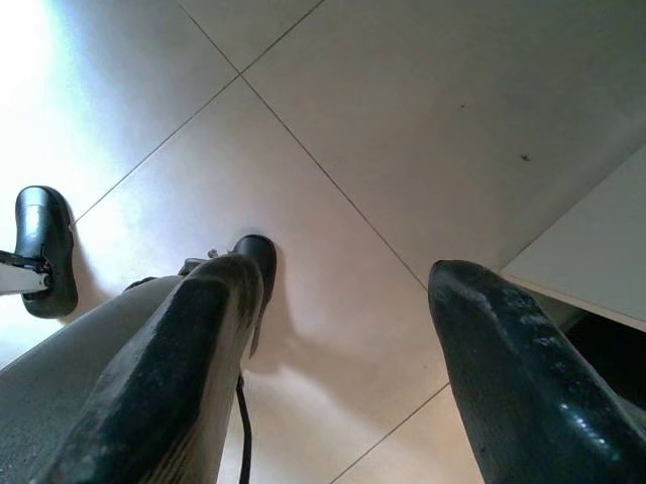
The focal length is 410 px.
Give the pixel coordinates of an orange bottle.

no orange bottle in this image

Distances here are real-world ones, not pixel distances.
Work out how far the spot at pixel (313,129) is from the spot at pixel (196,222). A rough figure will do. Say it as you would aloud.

twenty-two centimetres

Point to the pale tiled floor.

(424,112)

